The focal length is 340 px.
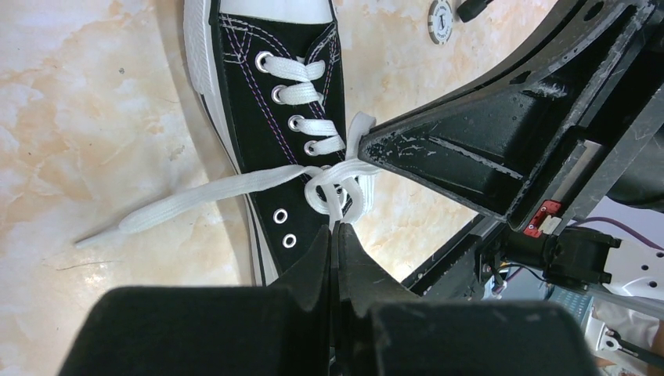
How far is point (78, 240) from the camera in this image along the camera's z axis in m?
0.154

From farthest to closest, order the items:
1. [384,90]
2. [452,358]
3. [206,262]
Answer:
1. [384,90]
2. [206,262]
3. [452,358]

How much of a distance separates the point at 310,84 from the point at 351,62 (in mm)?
94

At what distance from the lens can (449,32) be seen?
0.331 metres

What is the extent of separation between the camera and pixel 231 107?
164mm

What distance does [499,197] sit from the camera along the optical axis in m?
0.167

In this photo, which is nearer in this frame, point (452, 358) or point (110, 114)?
point (452, 358)

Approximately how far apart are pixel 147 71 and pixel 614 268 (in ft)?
1.740

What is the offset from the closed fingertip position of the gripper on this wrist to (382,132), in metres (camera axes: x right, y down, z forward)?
(0.022, -0.047, 0.020)

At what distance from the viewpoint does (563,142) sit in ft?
0.463

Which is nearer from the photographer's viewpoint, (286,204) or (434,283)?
(286,204)

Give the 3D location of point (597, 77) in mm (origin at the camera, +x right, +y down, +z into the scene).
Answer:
(101, -43, 129)

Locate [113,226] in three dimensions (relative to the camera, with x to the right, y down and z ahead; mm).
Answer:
(-109, 19, 163)

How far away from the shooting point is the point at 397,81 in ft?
0.965

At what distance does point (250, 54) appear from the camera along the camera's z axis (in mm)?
155

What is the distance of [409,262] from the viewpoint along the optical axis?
0.371 metres

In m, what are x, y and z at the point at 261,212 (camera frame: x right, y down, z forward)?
(-0.042, 0.014, 0.188)

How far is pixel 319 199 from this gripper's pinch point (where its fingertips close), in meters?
0.049

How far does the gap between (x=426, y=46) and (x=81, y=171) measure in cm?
28.6

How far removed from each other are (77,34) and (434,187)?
0.569 ft

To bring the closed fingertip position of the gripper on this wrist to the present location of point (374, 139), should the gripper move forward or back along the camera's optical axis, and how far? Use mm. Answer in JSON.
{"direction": "forward", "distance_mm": 22}

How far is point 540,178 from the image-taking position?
0.489ft

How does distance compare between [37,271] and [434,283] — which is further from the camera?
[434,283]

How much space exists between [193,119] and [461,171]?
0.468 feet

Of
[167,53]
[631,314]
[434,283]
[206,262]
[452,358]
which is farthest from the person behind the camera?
[631,314]

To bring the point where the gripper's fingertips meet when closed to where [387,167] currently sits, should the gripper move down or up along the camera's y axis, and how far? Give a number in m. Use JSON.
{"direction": "up", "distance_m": 0.030}

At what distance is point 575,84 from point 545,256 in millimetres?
426
